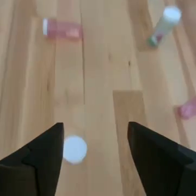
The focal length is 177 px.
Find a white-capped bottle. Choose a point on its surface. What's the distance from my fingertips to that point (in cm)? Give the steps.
Where the fingertips would meet: pixel (96, 130), depth ≈ 11.0 cm
White-capped bottle: pixel (75, 148), depth ≈ 17.3 cm
Forward = object depth - fingertip depth = 17.3 - 11.0 = 6.3 cm
Right of the fingertips ≈ -1.4 cm
Down from the fingertips ≈ 2.9 cm
Distance = √(forward² + right² + down²) = √(6.3² + (-1.4)² + 2.9²) = 7.1 cm
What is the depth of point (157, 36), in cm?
29.0
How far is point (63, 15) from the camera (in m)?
0.321
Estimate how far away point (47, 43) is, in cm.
29.5
